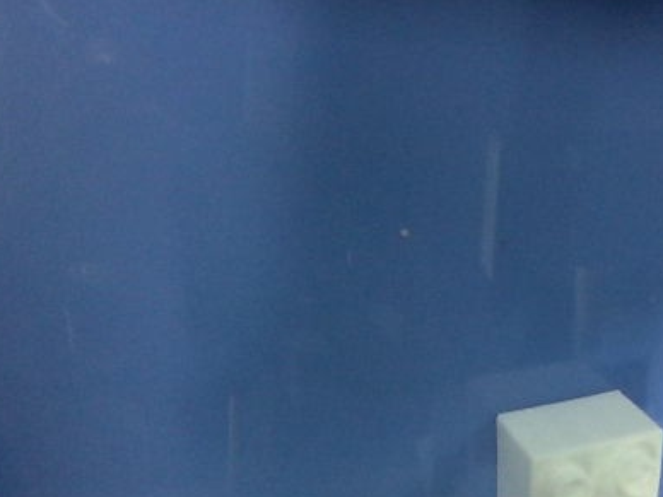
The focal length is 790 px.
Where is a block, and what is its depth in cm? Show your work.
Position in the image: (580, 461)
Endpoints: (498, 482), (658, 482)
Size in the image = 658 − 498 = 160 px
True size ≈ 3.6 cm
Depth = focal length × true size / size in the image = 790 × 3.6 / 160 = 17.8 cm
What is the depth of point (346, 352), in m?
0.162
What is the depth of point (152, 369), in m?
0.149
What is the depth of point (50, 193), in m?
0.133
